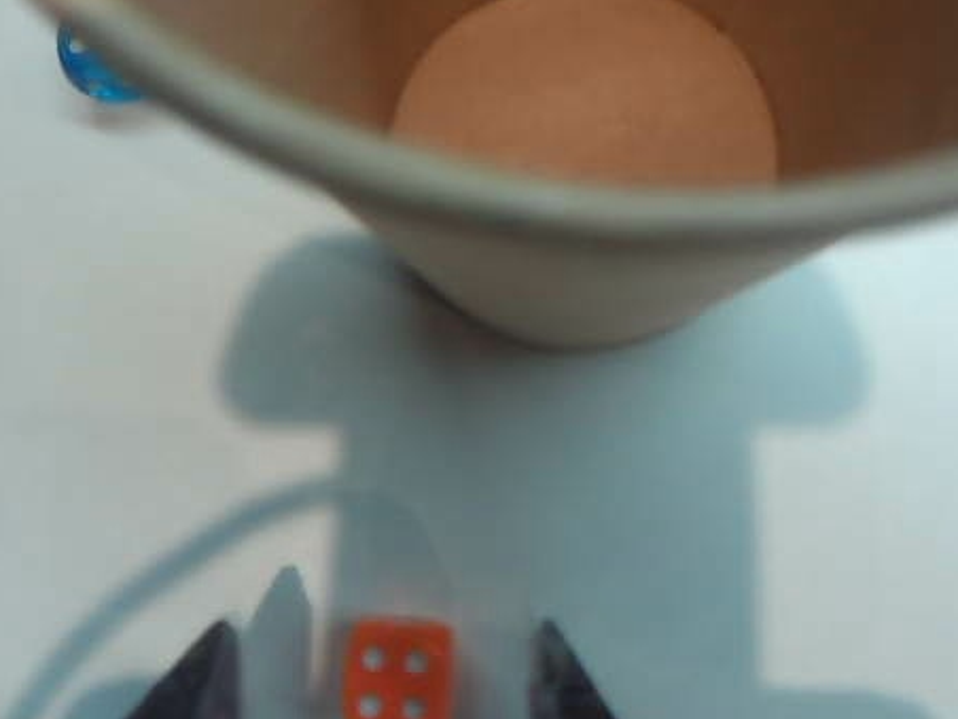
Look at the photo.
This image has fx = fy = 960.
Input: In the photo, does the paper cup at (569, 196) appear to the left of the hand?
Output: No.
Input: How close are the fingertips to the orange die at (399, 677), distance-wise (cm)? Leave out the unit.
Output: 1.6
